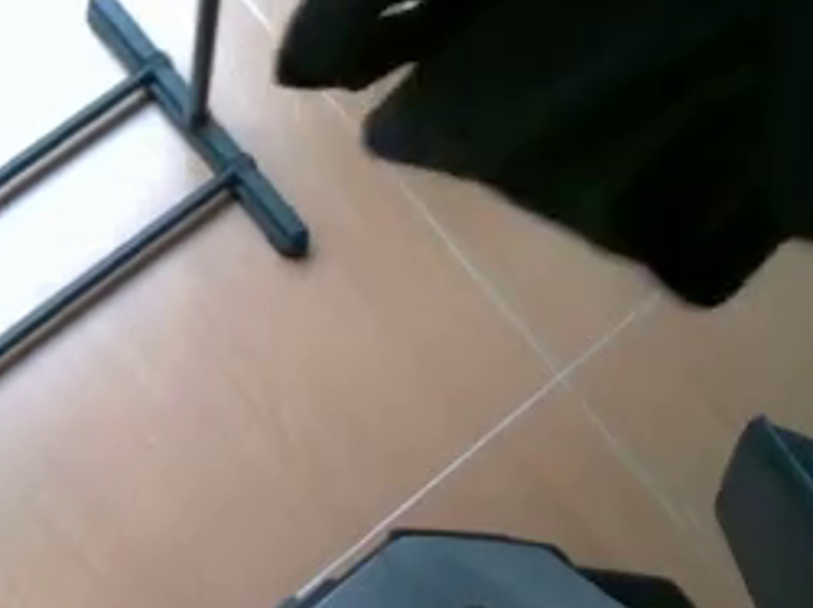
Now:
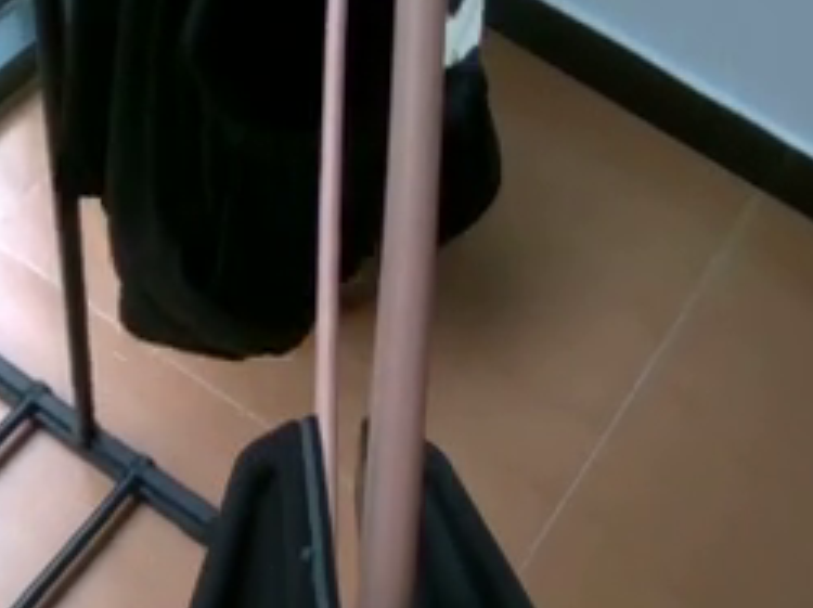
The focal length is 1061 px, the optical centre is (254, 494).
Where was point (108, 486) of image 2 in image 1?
[206, 176]
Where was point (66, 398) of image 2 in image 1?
[184, 75]
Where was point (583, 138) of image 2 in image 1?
out of view
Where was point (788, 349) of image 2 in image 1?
out of view
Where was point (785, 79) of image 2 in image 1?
out of view
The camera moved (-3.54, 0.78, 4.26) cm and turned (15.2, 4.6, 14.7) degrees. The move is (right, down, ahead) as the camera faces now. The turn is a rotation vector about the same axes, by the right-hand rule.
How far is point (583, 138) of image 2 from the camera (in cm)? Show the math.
In image 1: out of view, so can't triangulate
Depth by eye ≈ 166.7 cm
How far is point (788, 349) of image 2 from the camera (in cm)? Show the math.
In image 1: out of view, so can't triangulate
Depth by eye ≈ 149.9 cm
